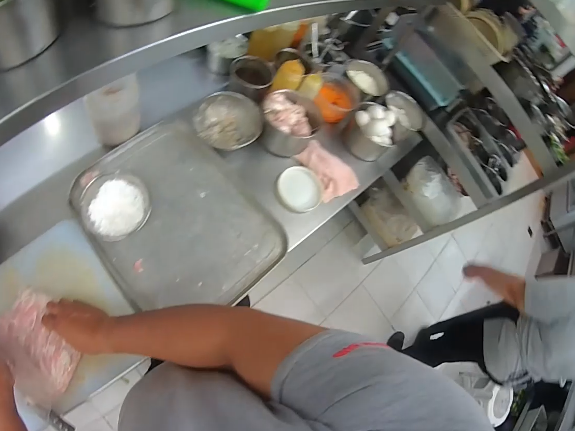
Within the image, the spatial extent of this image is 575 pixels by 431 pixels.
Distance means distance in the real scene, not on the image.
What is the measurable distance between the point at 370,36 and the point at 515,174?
2.826 ft

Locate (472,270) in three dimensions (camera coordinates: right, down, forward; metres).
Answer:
(0.725, 0.204, 1.073)

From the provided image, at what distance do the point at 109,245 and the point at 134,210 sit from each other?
0.095 metres

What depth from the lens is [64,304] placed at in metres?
0.453

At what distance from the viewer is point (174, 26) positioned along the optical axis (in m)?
0.309

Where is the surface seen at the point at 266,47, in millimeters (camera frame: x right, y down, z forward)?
(-51, -502, 856)

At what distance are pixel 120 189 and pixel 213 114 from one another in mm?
314

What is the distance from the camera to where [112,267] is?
1.910ft

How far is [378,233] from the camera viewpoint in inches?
63.92

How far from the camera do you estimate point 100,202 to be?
1.975 ft

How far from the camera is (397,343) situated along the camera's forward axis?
5.709ft

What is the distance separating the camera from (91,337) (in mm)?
406

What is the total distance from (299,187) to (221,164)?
202mm

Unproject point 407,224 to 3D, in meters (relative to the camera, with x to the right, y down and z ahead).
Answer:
(0.665, 0.048, 1.669)

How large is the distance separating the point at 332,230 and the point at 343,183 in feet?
3.181

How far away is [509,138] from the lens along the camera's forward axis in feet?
4.163

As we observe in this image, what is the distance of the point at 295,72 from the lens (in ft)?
2.512
